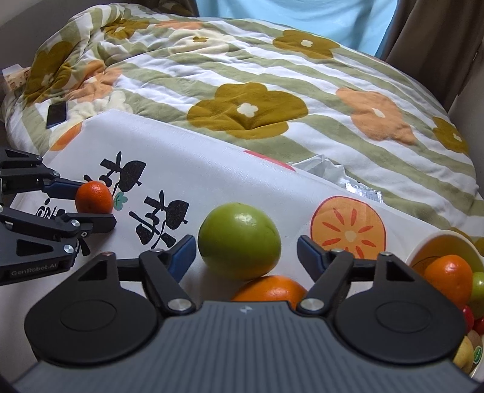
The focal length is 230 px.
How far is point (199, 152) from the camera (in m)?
0.23
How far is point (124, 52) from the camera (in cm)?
70.2
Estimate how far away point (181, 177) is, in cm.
21.0
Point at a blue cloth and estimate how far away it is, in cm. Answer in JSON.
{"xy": [355, 23], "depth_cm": 94.9}
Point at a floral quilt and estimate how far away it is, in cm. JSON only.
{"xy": [288, 94], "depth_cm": 58.8}
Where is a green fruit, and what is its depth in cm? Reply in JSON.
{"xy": [239, 240], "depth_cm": 13.0}
